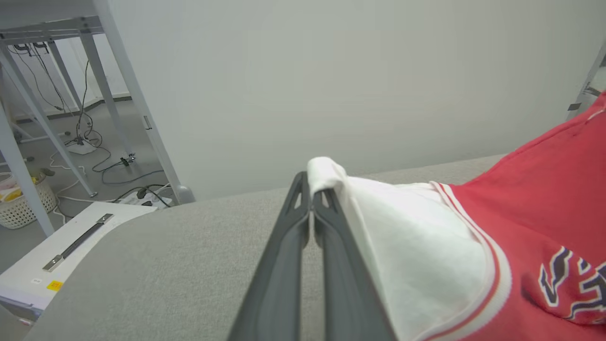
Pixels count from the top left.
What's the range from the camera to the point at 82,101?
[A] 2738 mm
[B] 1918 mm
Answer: B
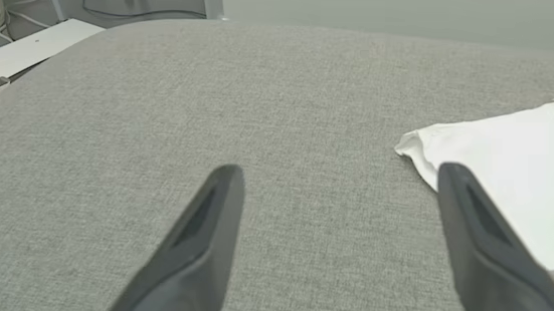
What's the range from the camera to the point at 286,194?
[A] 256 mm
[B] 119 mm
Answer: A
